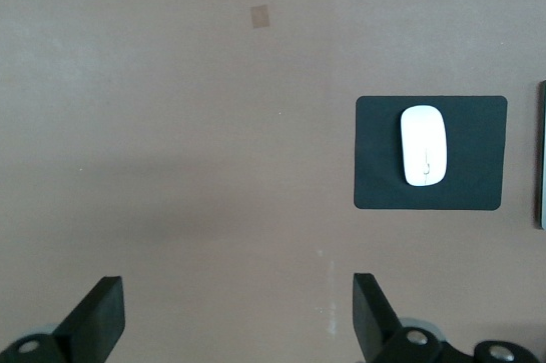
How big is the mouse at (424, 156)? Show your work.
Real size ≈ 11.2 cm
Opposite edges: (421, 105), (427, 185)
Apparent size = sqrt((427 - 421)^2 + (185 - 105)^2) = 80 px
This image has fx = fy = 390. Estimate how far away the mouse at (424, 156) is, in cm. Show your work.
Depth = focal length * real size / apparent size = 390 * 11.2 / 80 = 54.6 cm
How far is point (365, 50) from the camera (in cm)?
53.5
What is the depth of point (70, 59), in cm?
56.0
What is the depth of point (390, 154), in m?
0.550
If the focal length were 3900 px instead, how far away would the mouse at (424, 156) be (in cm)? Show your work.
Depth = focal length * real size / apparent size = 3900 * 11.2 / 80 = 546.0 cm
